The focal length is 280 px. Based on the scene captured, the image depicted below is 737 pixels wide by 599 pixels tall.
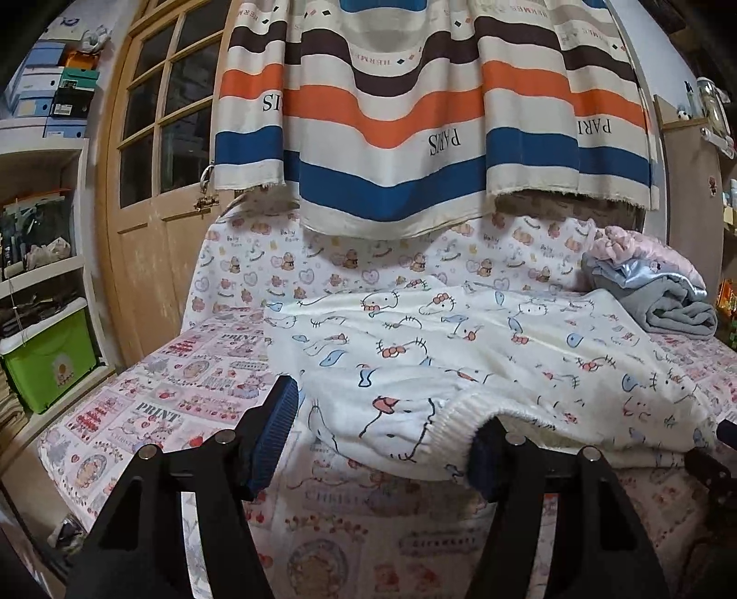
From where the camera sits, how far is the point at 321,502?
0.388 ft

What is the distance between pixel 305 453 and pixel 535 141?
1.785ft

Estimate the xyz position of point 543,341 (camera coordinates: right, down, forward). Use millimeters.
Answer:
(186, 35, 255)

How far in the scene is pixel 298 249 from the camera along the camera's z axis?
533 millimetres

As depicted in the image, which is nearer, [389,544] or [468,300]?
[389,544]

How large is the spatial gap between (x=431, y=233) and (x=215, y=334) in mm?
393

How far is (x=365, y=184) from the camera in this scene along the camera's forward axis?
1.320 feet

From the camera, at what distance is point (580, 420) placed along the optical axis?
0.445ft

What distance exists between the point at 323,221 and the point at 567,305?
438 mm

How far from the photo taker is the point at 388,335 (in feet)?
0.993

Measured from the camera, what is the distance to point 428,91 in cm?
34.1

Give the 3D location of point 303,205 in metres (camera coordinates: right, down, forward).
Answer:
(-0.110, -0.177, 0.458)

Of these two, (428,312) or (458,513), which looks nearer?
(458,513)

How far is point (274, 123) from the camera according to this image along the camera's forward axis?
38.9 centimetres

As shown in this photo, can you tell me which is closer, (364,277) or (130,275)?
(364,277)

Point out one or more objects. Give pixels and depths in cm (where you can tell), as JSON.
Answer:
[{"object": "green bin", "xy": [46, 360]}, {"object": "bed", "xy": [193, 396], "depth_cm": 20.5}, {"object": "striped curtain", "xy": [414, 138], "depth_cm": 37.3}]

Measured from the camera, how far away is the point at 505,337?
0.277 metres
